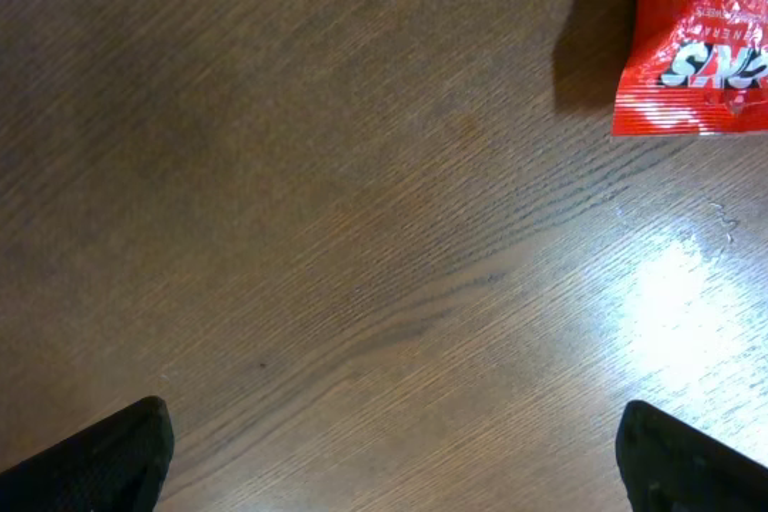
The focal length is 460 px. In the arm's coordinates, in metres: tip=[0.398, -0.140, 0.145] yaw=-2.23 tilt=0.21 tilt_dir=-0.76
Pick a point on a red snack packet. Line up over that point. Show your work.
Red snack packet: at (736, 61)
Going straight down, the gripper lands at: (387, 258)
Offset right in the image ≈ 0.149 m
Offset up in the image ≈ 0.094 m
Image right, in the arm's axes = (cos(yaw), sin(yaw)) = (cos(-2.23), sin(-2.23)) = (-0.612, -0.790)
Image up, in the arm's axes = (-sin(yaw), cos(yaw)) = (0.790, -0.612)
Move = offset right * image right + offset up * image up = 0.149 * (-0.612, -0.790) + 0.094 * (0.790, -0.612) = (-0.017, -0.175) m
New position = tip + move = (0.398, -0.140) + (-0.017, -0.175) = (0.381, -0.315) m
Distance to move = sqrt((-0.017)^2 + (-0.175)^2) = 0.176 m
Lined up before moving (within 0.02 m)? 0.176 >= 0.02, so no
